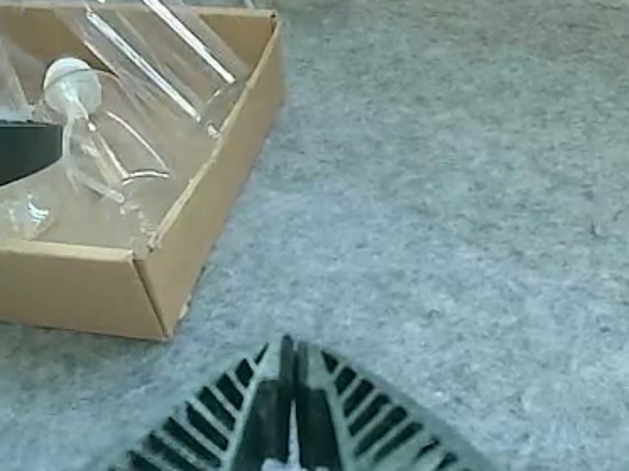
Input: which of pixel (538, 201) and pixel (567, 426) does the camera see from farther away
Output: pixel (538, 201)
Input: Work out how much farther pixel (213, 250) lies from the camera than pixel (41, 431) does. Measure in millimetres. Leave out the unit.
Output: 48
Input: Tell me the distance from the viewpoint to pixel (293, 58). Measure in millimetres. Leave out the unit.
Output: 374
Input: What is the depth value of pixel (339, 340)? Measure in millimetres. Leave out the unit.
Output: 248
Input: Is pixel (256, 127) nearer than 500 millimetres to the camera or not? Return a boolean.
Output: True
